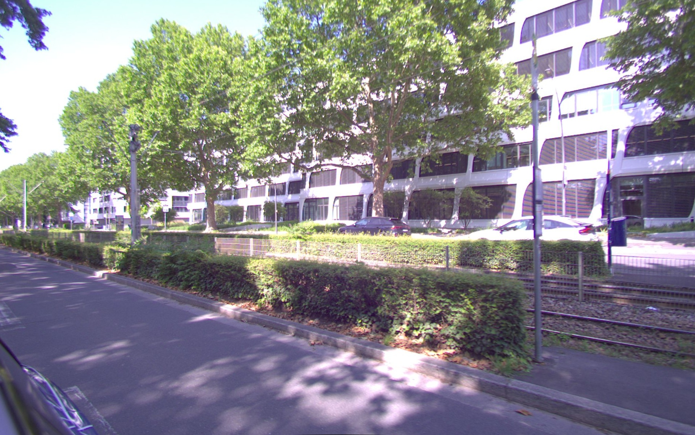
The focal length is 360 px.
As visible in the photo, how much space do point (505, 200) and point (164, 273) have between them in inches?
1213

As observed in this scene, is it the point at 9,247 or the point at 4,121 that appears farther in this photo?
the point at 4,121

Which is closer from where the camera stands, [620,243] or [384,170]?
[620,243]

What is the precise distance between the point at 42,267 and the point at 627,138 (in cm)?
3637

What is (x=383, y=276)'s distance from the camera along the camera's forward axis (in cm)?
1024

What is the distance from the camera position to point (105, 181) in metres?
55.2

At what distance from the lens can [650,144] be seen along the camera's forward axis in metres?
26.2

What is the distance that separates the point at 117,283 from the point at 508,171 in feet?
103

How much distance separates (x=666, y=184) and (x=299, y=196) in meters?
38.8

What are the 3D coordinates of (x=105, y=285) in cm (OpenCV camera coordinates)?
(-628, 179, 957)

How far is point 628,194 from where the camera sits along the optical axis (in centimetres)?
3277

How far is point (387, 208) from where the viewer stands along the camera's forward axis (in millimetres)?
35079

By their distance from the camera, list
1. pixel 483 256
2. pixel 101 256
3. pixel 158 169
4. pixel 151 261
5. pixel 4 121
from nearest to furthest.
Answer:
pixel 151 261 < pixel 483 256 < pixel 101 256 < pixel 4 121 < pixel 158 169

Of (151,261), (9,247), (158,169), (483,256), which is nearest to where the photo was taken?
(151,261)

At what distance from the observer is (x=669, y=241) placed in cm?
1748

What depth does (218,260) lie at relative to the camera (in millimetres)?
7247

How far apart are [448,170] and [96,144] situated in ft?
161

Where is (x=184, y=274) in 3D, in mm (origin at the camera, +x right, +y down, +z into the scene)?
(-3482, 1248, 7992)

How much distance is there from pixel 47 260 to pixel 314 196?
34.7 m

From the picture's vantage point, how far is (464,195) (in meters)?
29.5

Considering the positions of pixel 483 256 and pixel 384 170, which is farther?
pixel 384 170

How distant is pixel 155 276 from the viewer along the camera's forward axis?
927 cm

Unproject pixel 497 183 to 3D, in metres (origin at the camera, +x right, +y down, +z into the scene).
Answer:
(14.20, -2.94, 32.97)
